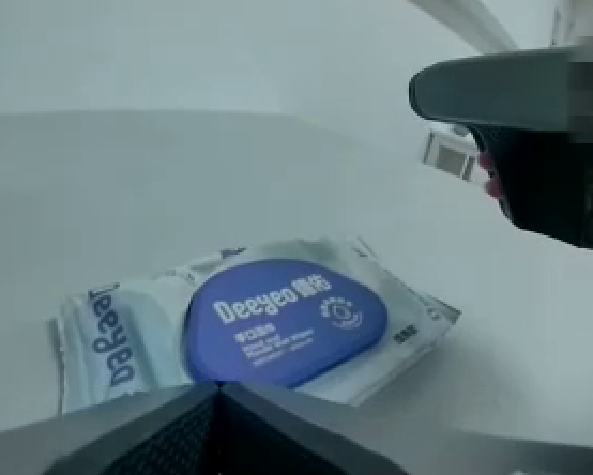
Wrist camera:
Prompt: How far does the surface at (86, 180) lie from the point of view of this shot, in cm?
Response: Roughly 29.6 centimeters from the viewpoint.

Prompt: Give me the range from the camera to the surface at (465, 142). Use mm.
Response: It's 1701 millimeters away.

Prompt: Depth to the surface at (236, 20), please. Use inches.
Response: 30.8 inches.

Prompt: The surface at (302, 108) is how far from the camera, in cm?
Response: The surface at (302, 108) sits about 110.0 centimeters away.

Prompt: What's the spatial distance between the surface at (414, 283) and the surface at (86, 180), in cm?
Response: ~33.8 centimeters

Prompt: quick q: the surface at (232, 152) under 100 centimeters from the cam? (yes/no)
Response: Yes

